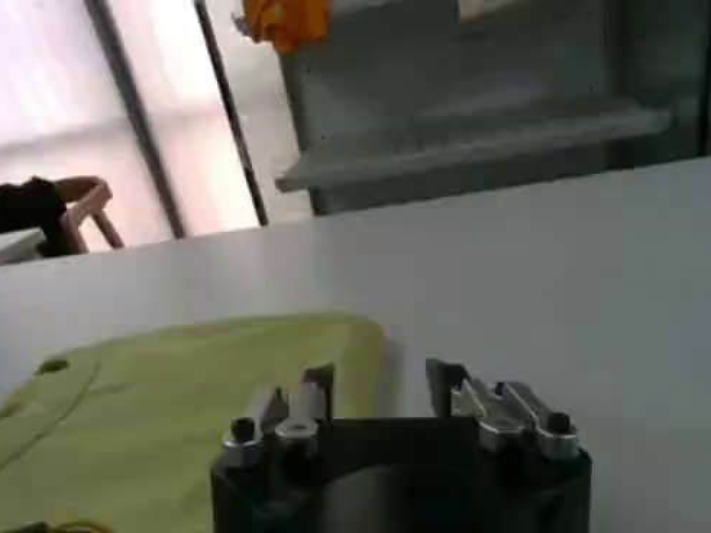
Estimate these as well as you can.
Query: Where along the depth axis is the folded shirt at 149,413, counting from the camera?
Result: approximately 307 millimetres
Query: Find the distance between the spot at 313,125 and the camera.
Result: approximately 1509 millimetres
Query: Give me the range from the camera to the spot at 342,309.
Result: approximately 404 millimetres
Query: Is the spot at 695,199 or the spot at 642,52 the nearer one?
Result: the spot at 695,199
